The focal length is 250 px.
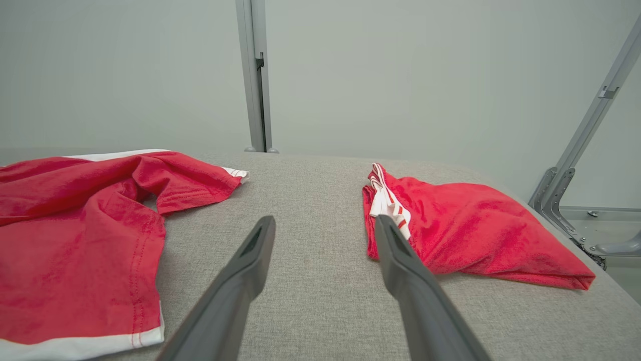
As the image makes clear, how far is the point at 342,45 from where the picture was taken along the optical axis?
0.650m

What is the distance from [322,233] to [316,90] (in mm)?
569

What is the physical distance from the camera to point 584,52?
64.9 cm

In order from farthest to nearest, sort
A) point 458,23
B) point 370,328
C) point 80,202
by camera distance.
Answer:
point 458,23, point 80,202, point 370,328

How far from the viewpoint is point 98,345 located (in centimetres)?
14.8

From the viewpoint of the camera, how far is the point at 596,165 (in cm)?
83.5

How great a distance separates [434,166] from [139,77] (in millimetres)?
810

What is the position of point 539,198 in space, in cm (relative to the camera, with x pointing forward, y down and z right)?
(89.2, -0.1, 80.6)

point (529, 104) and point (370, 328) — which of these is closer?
point (370, 328)

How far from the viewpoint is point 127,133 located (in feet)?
2.507

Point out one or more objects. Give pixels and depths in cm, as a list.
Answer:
- shorts (75, 240): 20.5 cm

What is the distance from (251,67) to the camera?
67.8 centimetres

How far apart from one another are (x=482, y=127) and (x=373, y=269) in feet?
2.503

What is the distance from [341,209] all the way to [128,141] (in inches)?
32.70

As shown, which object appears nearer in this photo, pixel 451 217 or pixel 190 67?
pixel 451 217

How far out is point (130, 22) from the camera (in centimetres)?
61.2

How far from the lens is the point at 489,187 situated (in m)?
0.322

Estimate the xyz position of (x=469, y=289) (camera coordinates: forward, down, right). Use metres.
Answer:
(0.216, 0.080, 0.131)
